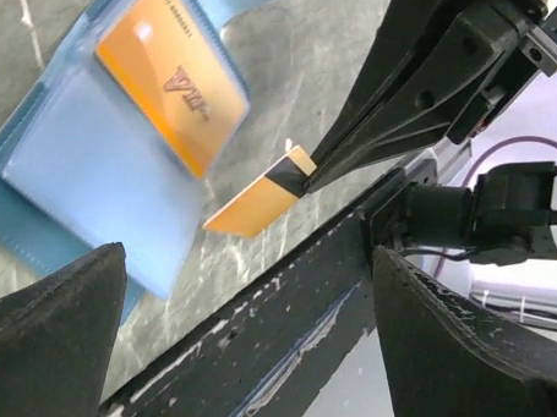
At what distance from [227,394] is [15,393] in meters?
0.253

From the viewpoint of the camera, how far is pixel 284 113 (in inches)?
14.21

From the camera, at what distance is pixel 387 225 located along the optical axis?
49.9cm

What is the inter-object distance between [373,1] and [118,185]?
13.52 inches

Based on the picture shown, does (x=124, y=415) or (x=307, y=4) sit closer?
(x=124, y=415)

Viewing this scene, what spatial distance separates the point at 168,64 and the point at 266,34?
0.110m

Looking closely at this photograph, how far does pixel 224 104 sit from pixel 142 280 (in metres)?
0.105

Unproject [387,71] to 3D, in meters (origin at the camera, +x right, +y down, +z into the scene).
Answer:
(0.049, -0.061, 0.235)

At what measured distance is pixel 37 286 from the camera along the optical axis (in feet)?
0.355

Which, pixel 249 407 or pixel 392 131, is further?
pixel 249 407

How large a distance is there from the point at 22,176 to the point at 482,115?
20.0 cm

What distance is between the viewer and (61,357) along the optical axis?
10.4cm

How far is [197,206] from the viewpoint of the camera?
28.7cm

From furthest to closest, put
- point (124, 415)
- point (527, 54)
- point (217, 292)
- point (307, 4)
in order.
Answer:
point (307, 4) → point (217, 292) → point (124, 415) → point (527, 54)

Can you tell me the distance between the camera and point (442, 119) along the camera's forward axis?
0.260 meters

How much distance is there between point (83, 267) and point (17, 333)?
35 millimetres

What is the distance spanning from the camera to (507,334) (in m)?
0.087

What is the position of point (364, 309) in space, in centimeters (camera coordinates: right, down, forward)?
(7.7, 9.1, 48.1)

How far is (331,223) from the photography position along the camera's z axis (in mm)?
442

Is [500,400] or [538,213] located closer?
[500,400]

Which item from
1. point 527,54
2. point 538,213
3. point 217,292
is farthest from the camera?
point 538,213

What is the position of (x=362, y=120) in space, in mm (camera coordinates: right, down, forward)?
(40, -42, 253)

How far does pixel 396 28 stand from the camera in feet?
0.730
